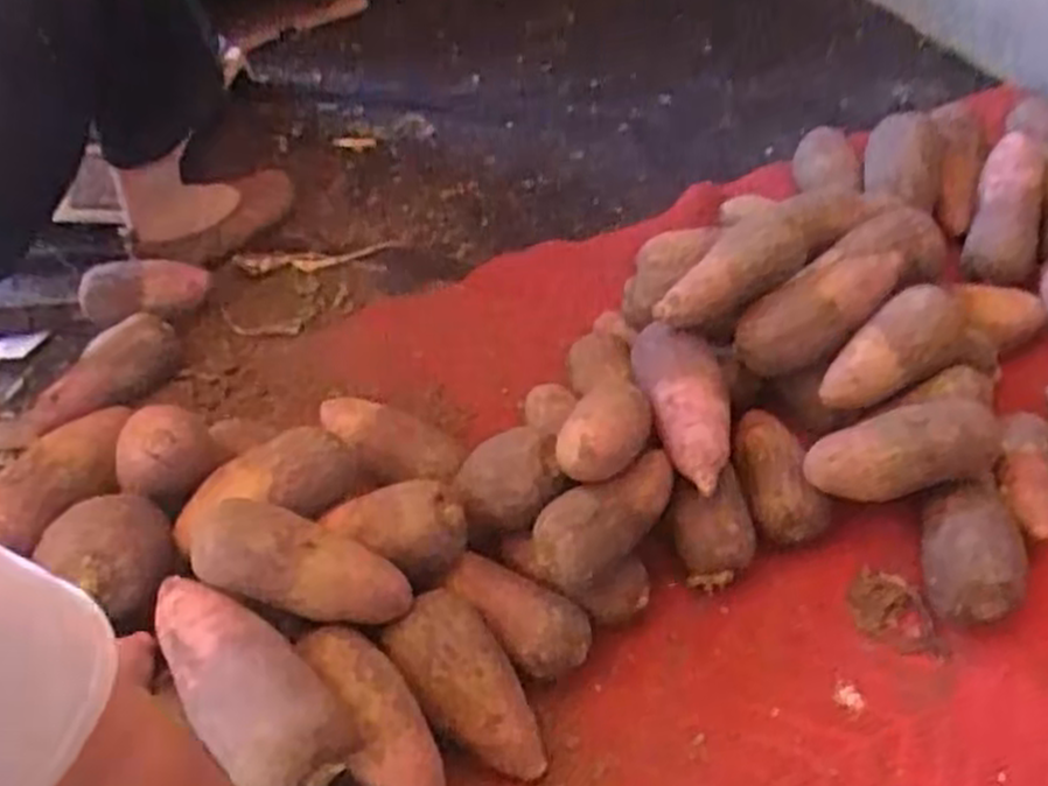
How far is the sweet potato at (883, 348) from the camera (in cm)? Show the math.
Opposite edges: (818, 391), (963, 306)
True span ≈ 14.7 cm
Span in the image = √((963 - 818)² + (391 - 306)²) = 168 px
Focal length ≈ 910 px
Distance = focal length · true span / span in the image = 910 · 14.7 / 168 = 79.6 cm
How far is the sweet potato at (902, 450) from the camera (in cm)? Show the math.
Opposite edges: (805, 478), (1001, 426)
True span ≈ 16.7 cm
Span in the image = √((1001 - 805)² + (478 - 426)²) = 203 px
Distance = focal length · true span / span in the image = 910 · 16.7 / 203 = 74.9 cm
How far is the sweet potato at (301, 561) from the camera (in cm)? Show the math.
Opposite edges: (191, 527), (412, 604)
True span ≈ 16.7 cm
Span in the image = √((412 - 191)² + (604 - 527)²) = 234 px
Distance = focal length · true span / span in the image = 910 · 16.7 / 234 = 64.9 cm
